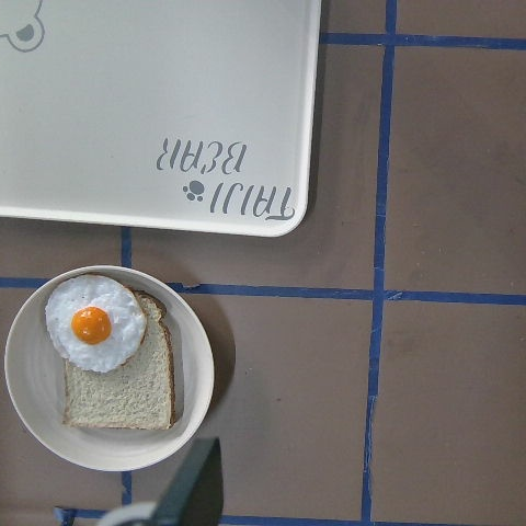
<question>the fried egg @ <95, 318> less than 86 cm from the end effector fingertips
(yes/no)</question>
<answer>Yes.</answer>
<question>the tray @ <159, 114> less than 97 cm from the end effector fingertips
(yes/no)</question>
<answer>Yes.</answer>
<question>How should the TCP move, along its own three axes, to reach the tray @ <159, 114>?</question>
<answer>17.6 cm left / 16.0 cm up / 33.3 cm forward.</answer>
